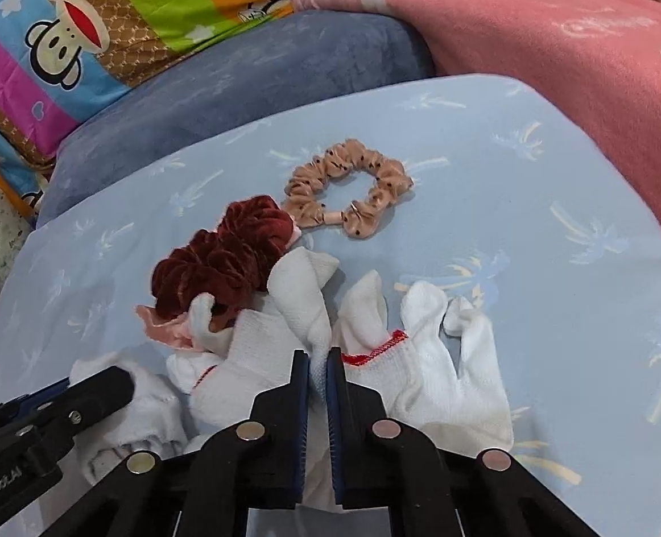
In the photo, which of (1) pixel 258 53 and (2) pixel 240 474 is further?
(1) pixel 258 53

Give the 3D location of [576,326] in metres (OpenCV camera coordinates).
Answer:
(0.113, 0.026, 0.131)

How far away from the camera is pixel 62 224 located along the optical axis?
0.34m

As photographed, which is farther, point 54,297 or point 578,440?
point 54,297

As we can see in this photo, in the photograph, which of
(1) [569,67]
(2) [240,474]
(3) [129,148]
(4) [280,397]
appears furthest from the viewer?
(3) [129,148]

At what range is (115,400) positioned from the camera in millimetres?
127

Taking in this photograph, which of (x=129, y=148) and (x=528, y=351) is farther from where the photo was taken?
(x=129, y=148)

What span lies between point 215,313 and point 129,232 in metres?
0.18

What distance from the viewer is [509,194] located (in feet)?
0.61

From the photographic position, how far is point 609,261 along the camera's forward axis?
14.3 centimetres

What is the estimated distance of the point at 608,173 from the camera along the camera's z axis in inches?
6.96

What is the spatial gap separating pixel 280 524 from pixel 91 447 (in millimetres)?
90

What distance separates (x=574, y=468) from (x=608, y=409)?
1.16 inches

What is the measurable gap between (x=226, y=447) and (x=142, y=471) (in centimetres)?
2.0

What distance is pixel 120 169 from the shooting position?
16.61 inches

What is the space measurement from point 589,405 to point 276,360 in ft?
0.44

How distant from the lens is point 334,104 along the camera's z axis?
299 millimetres

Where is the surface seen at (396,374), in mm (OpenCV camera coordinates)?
(26, 41, 130)

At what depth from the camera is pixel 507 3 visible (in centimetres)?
30.2

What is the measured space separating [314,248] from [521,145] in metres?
0.16

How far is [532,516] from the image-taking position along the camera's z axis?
0.05 m

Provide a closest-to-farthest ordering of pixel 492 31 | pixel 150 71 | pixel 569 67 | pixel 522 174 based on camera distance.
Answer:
pixel 522 174
pixel 569 67
pixel 492 31
pixel 150 71

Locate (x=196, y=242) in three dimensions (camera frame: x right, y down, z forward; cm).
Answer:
(-7.2, -1.4, 18.1)
